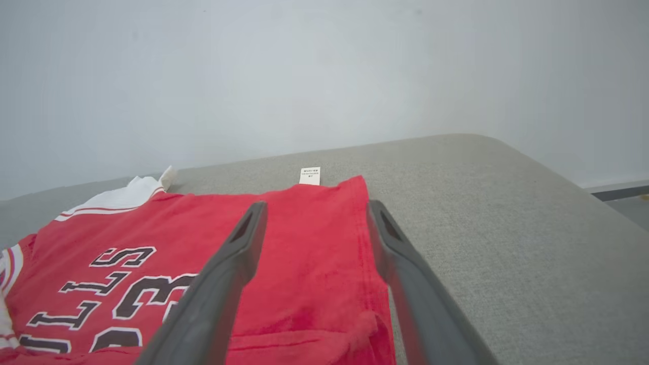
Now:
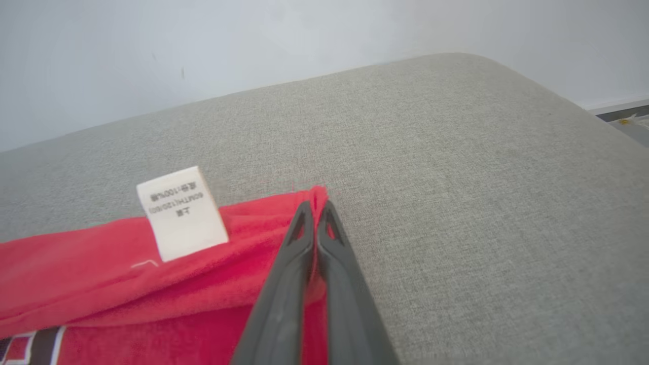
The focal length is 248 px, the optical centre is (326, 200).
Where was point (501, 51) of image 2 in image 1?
[512, 132]
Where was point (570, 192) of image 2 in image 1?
[537, 232]
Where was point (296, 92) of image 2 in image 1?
[345, 155]
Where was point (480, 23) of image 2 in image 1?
[492, 111]
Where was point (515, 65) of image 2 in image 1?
[527, 143]
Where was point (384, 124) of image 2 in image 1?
[409, 181]
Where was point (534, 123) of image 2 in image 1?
[520, 187]
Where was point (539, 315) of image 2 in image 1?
[504, 298]
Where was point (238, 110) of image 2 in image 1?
[303, 165]
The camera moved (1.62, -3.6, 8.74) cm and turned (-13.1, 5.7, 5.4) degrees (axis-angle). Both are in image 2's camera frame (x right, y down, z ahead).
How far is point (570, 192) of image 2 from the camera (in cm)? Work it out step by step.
Match in image 1: (537, 232)
Lens distortion: too large to triangulate
Depth by eye ≈ 15.0 cm
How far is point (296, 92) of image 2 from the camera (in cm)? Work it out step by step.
Match in image 1: (345, 155)
Lens distortion: small
Corrected for the turn = (345, 155) rotated by (13.1, -5.7, -5.4) degrees = (313, 92)
Disparity in x = 313 − 296 = 17 px
Pixels from centre = 313 − 326 = -13 px
Depth = (focal length × move right − pixels from centre × move ahead) ÷ disparity = (248 × 1.62 − (-13) × 8.74) ÷ 17 = (401.76 − (-113.62)) ÷ 17 = 515.38 ÷ 17 = 30.3 cm
